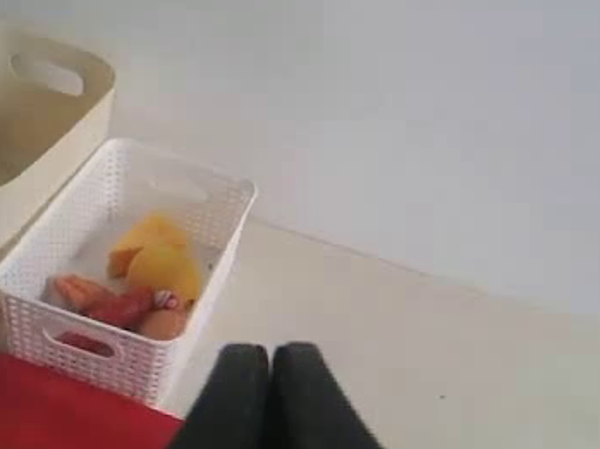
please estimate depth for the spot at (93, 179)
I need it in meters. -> 0.738 m
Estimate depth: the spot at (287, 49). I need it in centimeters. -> 71.7 cm
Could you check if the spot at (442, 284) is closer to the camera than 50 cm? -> no
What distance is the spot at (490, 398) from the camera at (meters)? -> 0.725 m
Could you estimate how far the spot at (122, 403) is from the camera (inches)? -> 25.1 in
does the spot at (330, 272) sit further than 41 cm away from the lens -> yes
